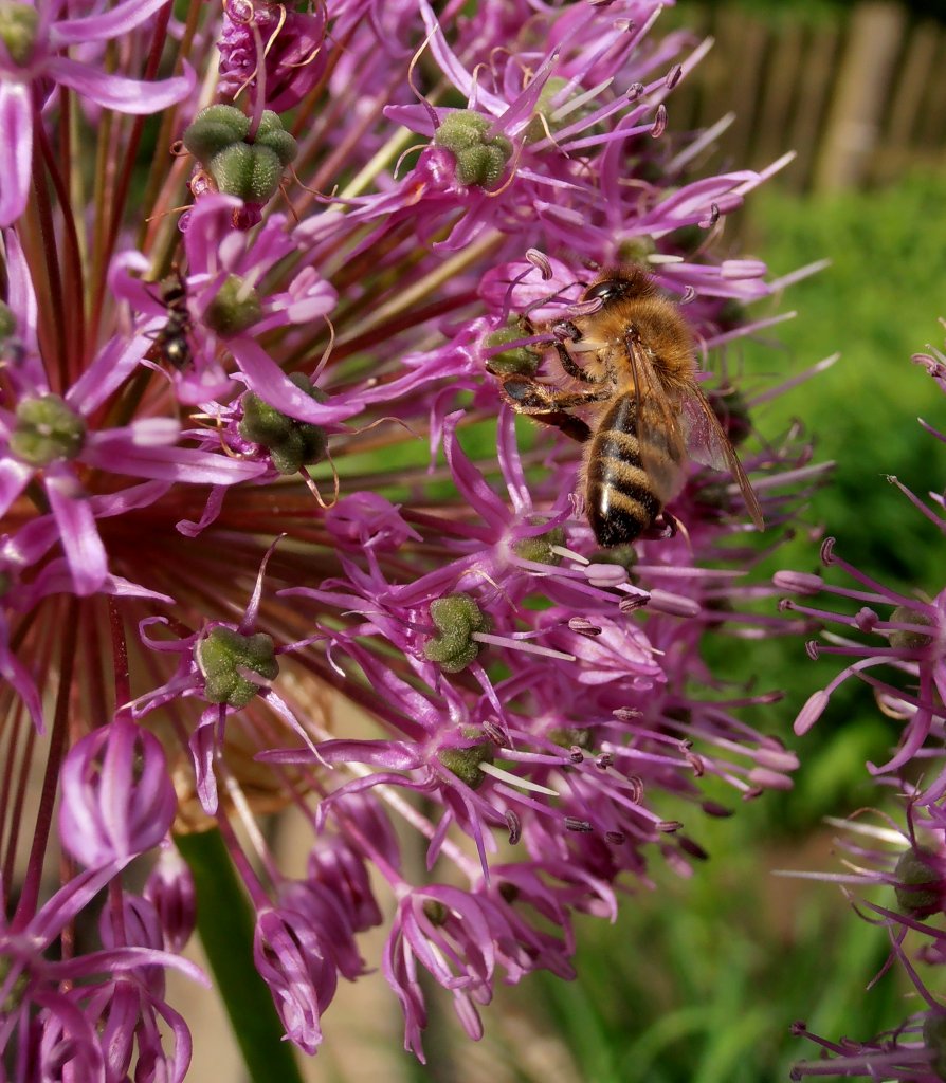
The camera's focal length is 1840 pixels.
1. Is the green seed pod located at (285,429) less than 10 cm out from the lens? True or false?
True
2. Work out how far the honey bee located at (630,405) is from the spot at (423,772). (Unit: centimeters)
2.1
3. Estimate the camera's range to the honey bee located at (630,405). (Unit: centimeters)
9.1
4. What's the length of the vector from the green seed pod located at (285,429) to the drooping purple petal located at (121,87), in centimeters?
1.6
5. Range to the pink petal located at (165,461), in centimeters?
7.8
6. Distance from the spot at (437,143) to the pink petal located at (165,461), in centimeters?
2.1
